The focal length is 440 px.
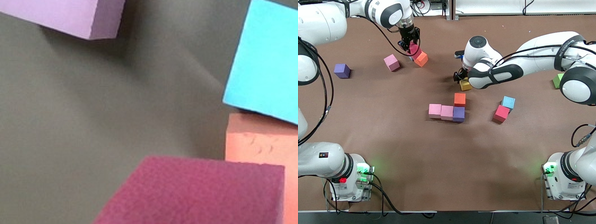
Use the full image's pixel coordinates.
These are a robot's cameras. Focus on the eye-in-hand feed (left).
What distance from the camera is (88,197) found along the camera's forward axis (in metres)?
0.330

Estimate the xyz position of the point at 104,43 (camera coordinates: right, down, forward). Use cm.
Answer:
(-2.9, -4.6, 30.7)

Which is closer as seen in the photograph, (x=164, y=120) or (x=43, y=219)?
(x=164, y=120)

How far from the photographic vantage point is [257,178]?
15.9 cm

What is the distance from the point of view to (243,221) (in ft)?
0.424

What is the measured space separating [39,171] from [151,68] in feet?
0.371

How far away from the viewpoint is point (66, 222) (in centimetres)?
33.7

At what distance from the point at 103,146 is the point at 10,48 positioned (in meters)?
0.093

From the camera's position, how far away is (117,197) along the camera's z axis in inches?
5.86

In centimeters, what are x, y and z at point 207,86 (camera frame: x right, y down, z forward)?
(4.0, -1.7, 29.7)

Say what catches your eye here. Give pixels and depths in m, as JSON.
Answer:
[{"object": "blue block", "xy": [293, 63], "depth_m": 0.226}]

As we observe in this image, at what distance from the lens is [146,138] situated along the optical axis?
1.027 feet

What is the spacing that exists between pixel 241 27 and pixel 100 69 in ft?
0.328

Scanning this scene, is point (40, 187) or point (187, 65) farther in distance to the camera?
point (40, 187)

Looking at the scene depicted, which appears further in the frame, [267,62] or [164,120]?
[164,120]

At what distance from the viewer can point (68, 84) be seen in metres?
0.317

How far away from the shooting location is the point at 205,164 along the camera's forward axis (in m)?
0.174

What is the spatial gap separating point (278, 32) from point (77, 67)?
147 millimetres
